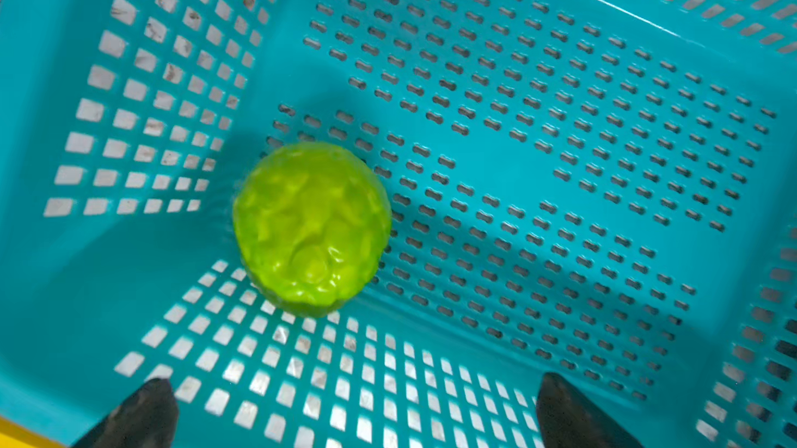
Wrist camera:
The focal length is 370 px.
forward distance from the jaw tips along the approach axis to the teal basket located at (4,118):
35mm
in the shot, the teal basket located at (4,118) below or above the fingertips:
above
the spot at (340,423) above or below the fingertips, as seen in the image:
below
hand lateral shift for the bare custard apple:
left: 17mm
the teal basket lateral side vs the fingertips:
left
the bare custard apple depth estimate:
140mm
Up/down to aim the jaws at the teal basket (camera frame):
up
